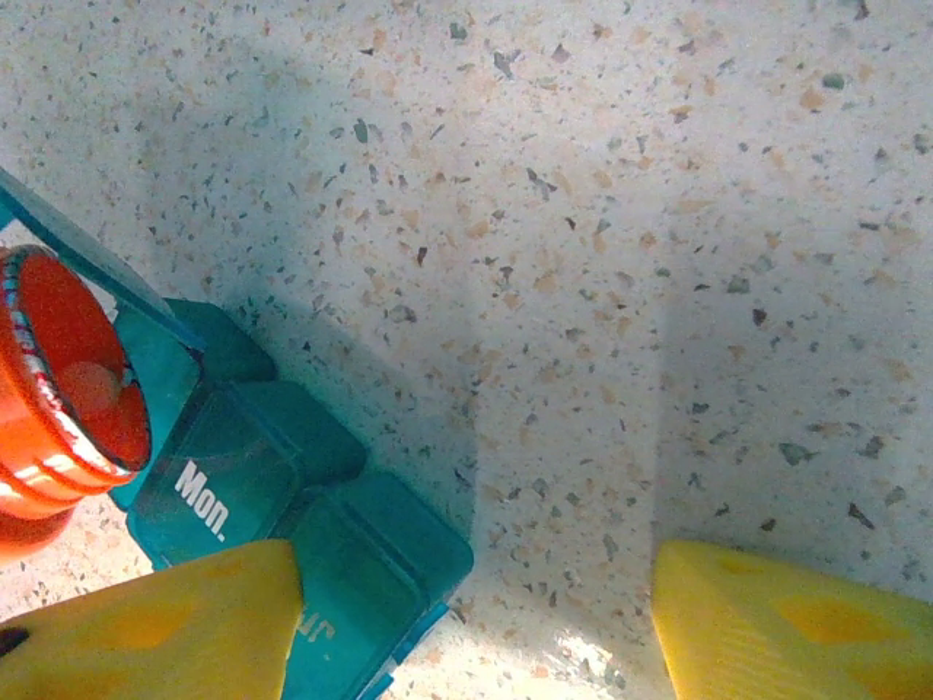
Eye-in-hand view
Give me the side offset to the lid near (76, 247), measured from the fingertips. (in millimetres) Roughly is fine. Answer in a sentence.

The lateral offset of the lid near (76, 247) from the gripper fingertips is 66 mm left.

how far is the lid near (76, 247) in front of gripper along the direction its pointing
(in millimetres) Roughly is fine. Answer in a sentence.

The remaining forward travel before the fingers are even with the lid near (76, 247) is 24 mm.

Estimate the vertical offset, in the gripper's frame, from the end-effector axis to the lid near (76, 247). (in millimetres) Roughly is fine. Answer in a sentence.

Seen from the wrist camera, the lid near (76, 247) sits off the gripper axis vertically, at 47 mm up.

